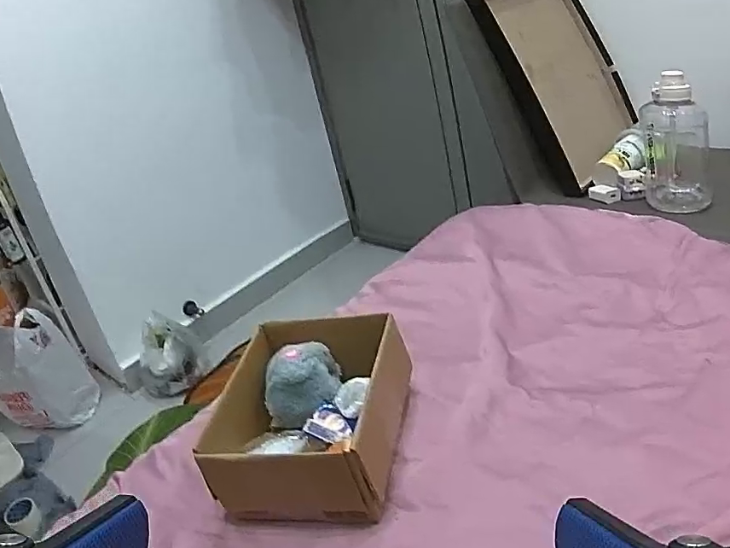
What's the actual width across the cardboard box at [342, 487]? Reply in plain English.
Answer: Edge to edge, the cardboard box at [342, 487] spans 18.1 centimetres.
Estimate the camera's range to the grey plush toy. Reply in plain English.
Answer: Measured from the camera, the grey plush toy is 61.3 centimetres away.
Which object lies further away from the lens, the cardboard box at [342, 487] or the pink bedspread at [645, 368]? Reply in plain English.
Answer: For the cardboard box at [342, 487] versus the pink bedspread, the deeper object is the pink bedspread.
